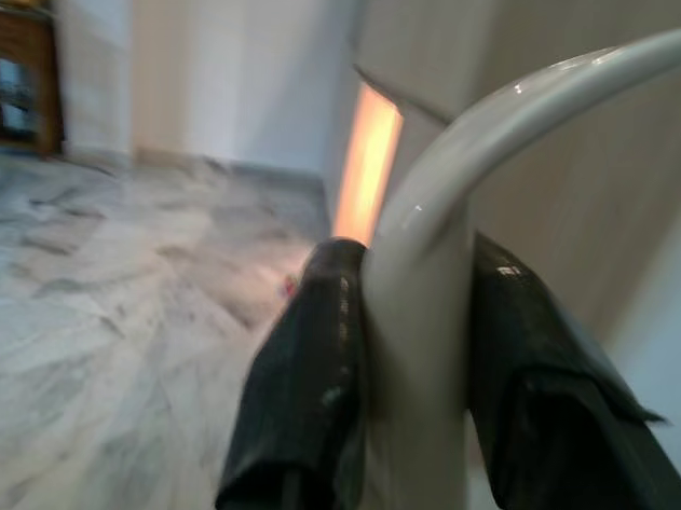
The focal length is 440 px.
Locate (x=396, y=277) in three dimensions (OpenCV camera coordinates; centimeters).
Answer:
(0.9, 0.4, 6.8)

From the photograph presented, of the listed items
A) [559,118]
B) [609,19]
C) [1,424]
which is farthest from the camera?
[1,424]

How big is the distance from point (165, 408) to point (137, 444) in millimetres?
118

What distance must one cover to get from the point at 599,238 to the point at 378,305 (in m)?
0.938

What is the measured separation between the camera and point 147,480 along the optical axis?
0.916m

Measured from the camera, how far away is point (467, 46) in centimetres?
83.4

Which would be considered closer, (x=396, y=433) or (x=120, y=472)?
(x=396, y=433)

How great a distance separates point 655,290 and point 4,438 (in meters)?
1.401

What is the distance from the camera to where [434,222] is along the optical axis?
6.4 cm

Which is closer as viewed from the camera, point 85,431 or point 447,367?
point 447,367

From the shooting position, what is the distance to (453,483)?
3.19 inches

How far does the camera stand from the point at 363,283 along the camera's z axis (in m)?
0.070

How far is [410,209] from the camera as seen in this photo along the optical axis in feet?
0.215

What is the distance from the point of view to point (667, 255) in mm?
882

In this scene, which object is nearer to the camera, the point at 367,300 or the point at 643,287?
the point at 367,300

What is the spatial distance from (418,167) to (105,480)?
1.078 m

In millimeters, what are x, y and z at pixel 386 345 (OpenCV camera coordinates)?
(8, 15, 71)

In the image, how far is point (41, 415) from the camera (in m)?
1.003

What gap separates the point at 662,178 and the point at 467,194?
0.979 metres

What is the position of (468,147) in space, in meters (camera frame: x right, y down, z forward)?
(0.018, -0.015, 0.062)

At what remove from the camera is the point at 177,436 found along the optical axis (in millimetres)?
1024

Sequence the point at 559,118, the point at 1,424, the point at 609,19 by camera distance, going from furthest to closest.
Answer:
the point at 1,424 > the point at 609,19 > the point at 559,118
